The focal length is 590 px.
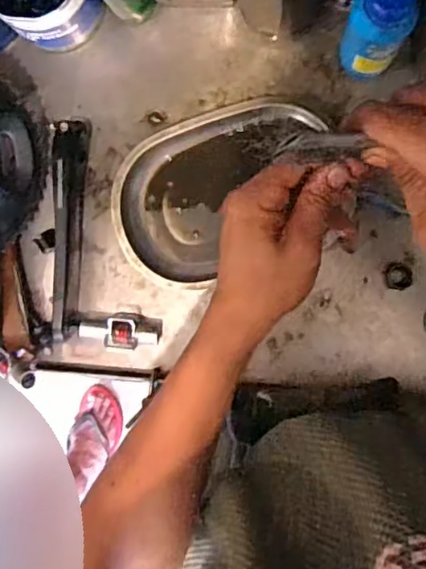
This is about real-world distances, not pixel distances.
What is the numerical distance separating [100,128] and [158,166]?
80 millimetres

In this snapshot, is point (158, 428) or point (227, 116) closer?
point (158, 428)

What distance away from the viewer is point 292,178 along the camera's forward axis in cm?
36.8

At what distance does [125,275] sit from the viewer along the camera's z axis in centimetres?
58.2

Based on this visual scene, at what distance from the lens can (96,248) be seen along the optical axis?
1.913ft

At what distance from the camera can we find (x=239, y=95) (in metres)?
0.556

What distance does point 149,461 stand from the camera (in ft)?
1.332

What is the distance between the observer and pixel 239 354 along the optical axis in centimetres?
40.2

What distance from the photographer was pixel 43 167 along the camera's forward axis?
0.581 m

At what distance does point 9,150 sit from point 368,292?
36.6 cm

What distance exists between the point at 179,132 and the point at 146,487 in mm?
308

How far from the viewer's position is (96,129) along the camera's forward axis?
0.581 metres

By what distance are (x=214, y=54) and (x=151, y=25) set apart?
7.1cm

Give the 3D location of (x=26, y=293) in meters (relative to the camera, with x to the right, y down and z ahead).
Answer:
(-0.185, 0.007, 0.583)

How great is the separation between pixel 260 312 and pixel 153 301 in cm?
21.2

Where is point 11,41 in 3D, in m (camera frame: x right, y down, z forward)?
(-0.210, -0.254, 0.585)

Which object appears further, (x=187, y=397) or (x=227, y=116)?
(x=227, y=116)

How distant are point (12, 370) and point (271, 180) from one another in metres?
0.290

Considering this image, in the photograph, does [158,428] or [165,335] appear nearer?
[158,428]

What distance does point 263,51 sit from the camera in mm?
550

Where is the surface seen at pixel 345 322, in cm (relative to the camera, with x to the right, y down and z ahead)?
(12.2, 3.3, 55.3)
